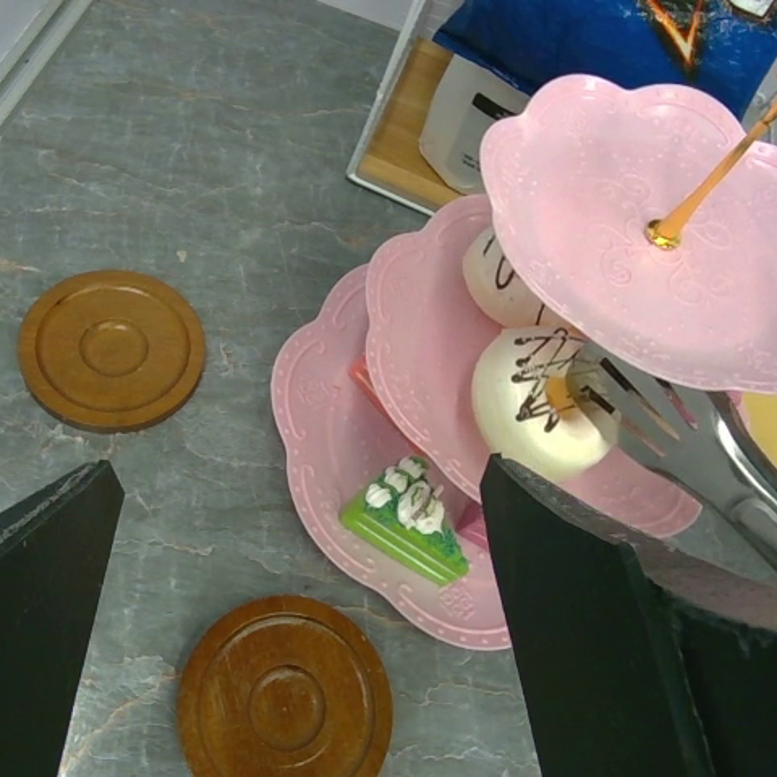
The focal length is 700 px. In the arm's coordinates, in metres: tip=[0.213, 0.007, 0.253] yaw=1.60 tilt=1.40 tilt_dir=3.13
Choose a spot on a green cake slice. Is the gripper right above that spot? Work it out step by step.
Green cake slice: pixel (403, 518)
Spot straight below the gripper: (204, 652)
Error right in the picture ≈ 0.100 m
Error up in the picture ≈ 0.066 m
Picture right, in the arm's axes = (cos(yaw), sin(yaw)) = (cos(1.60), sin(1.60)) = (-0.029, 1.000)
Picture up, in the arm's axes = (-sin(yaw), cos(yaw)) = (-1.000, -0.029)
Move = error right · picture right + error up · picture up = 0.100 · (-0.029, 1.000) + 0.066 · (-1.000, -0.029) = (-0.069, 0.098) m
New position = tip + move = (0.213, 0.007) + (-0.069, 0.098) = (0.144, 0.105) m
Distance to move = √((-0.069)² + 0.098²) = 0.120 m
Lined up (within 0.02 m)? 0.120 ≥ 0.02, so no
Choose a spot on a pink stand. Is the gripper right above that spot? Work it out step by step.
Pink stand: pixel (614, 195)
Spot straight below the gripper: (204, 652)
Error right in the picture ≈ 0.138 m
Error up in the picture ≈ 0.149 m
Picture right, in the arm's axes = (cos(yaw), sin(yaw)) = (cos(1.60), sin(1.60)) = (-0.029, 1.000)
Picture up, in the arm's axes = (-sin(yaw), cos(yaw)) = (-1.000, -0.029)
Move = error right · picture right + error up · picture up = 0.138 · (-0.029, 1.000) + 0.149 · (-1.000, -0.029) = (-0.153, 0.134) m
New position = tip + move = (0.213, 0.007) + (-0.153, 0.134) = (0.060, 0.141) m
Distance to move = √((-0.153)² + 0.134²) = 0.203 m
Lined up (within 0.02 m)? 0.203 ≥ 0.02, so no
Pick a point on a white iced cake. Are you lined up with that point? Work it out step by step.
White iced cake: pixel (517, 405)
Spot straight below the gripper: (204, 652)
Error right in the picture ≈ 0.106 m
Error up in the picture ≈ 0.074 m
Picture right, in the arm's axes = (cos(yaw), sin(yaw)) = (cos(1.60), sin(1.60)) = (-0.029, 1.000)
Picture up, in the arm's axes = (-sin(yaw), cos(yaw)) = (-1.000, -0.029)
Move = error right · picture right + error up · picture up = 0.106 · (-0.029, 1.000) + 0.074 · (-1.000, -0.029) = (-0.077, 0.104) m
New position = tip + move = (0.213, 0.007) + (-0.077, 0.104) = (0.136, 0.111) m
Distance to move = √((-0.077)² + 0.104²) = 0.129 m
Lined up (within 0.02 m)? 0.129 ≥ 0.02, so no
